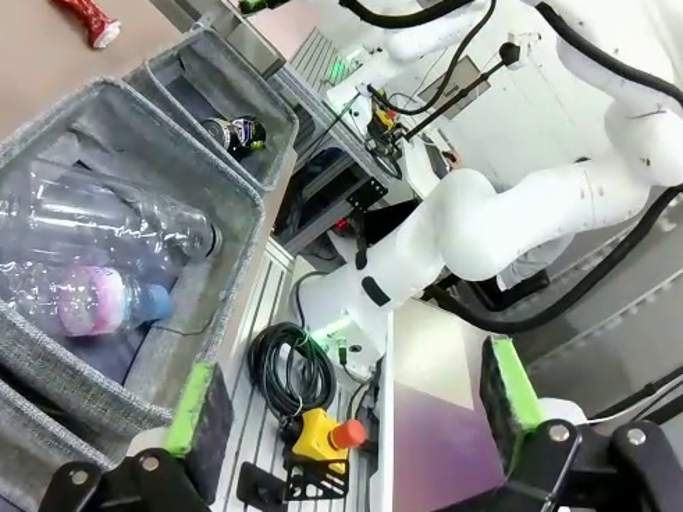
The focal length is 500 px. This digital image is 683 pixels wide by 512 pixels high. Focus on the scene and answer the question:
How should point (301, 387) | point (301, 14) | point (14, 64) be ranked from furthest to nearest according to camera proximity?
point (301, 14)
point (301, 387)
point (14, 64)

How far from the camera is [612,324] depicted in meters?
2.971

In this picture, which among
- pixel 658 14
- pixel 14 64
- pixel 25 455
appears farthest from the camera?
pixel 658 14

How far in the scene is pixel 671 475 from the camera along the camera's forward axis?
0.257ft

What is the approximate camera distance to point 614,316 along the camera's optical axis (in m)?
2.998

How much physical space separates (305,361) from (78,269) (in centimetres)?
51.3

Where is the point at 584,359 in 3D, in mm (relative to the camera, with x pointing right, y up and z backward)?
(1579, -683, -2973)

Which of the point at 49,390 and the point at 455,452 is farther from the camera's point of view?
the point at 455,452

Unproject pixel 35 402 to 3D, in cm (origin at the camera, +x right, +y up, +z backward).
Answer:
(-20.5, -10.2, -28.7)

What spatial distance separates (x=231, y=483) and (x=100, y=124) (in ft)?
1.499

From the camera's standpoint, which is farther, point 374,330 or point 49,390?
point 374,330

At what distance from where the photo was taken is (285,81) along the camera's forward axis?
5.725 ft

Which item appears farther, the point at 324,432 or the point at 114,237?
the point at 324,432

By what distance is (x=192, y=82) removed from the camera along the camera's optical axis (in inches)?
29.56

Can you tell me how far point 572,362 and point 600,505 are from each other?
3325mm

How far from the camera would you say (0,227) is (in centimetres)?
35.2

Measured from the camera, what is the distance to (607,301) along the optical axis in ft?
10.170

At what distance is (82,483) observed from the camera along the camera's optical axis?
3.44 inches

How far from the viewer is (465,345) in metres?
1.149

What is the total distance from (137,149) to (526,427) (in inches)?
19.30

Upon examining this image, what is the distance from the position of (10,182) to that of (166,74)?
1.286ft

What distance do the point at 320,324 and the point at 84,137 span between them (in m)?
0.520

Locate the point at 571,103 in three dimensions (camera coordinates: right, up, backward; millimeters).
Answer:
(1732, 1124, -3401)
